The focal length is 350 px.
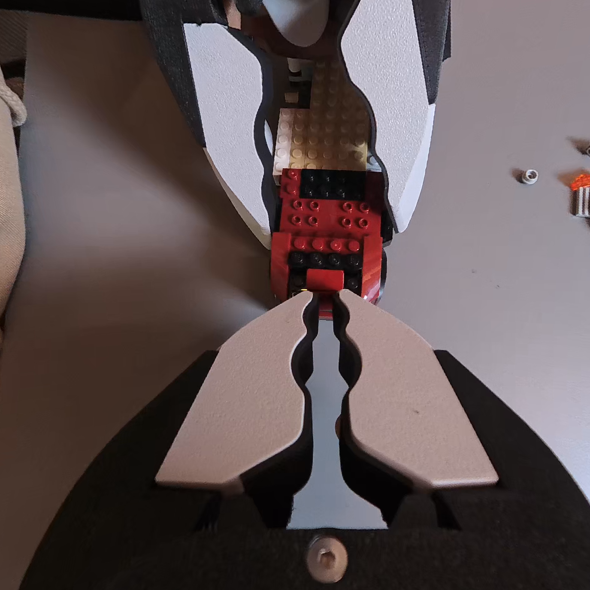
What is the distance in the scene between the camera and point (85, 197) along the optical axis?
220 mm

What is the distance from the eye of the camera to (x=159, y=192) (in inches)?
8.46

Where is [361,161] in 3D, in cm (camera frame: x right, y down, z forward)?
(3.5, -6.7, 18.0)

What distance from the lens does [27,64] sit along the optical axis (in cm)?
25.0

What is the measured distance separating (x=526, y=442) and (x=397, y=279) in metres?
0.12

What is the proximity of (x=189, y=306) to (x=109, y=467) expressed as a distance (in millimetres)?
131

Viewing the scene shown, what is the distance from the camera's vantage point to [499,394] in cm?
16.0

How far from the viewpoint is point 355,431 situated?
7.0 centimetres

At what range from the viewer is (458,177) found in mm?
193

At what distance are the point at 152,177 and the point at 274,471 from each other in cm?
19.9

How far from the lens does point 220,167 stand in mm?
157

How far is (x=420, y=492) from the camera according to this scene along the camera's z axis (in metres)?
0.06

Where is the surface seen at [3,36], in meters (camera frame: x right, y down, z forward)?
(-0.189, -0.168, 0.261)

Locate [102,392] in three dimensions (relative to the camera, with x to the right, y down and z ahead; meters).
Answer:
(-0.099, 0.052, 0.188)

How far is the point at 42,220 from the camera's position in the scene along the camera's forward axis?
219mm
